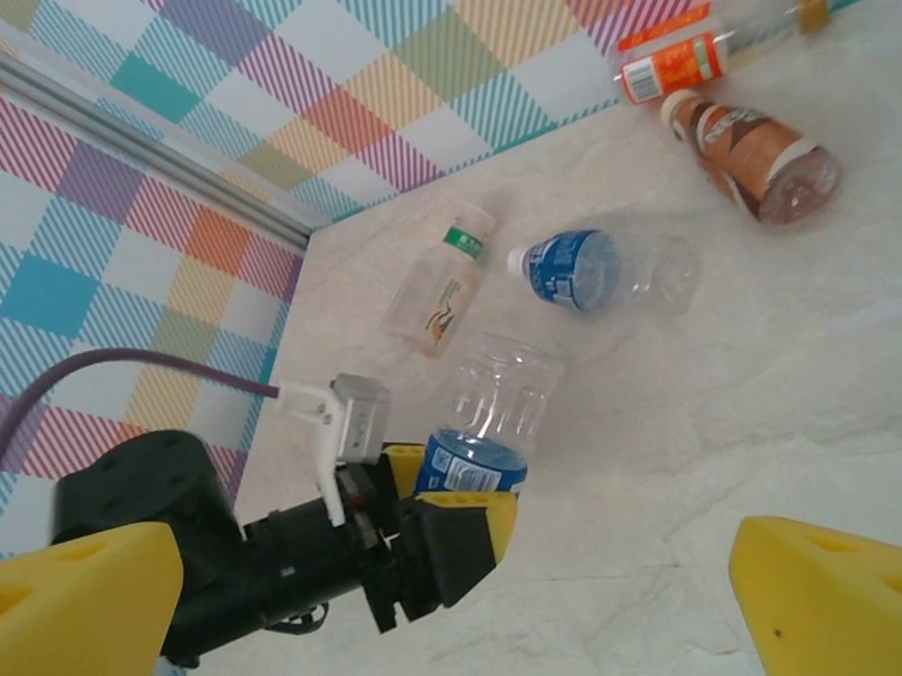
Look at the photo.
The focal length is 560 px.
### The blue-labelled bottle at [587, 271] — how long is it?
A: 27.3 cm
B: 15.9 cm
B

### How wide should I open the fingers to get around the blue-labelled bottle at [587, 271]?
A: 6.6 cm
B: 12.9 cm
A

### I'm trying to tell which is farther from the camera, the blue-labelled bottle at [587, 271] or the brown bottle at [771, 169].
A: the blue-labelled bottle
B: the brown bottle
A

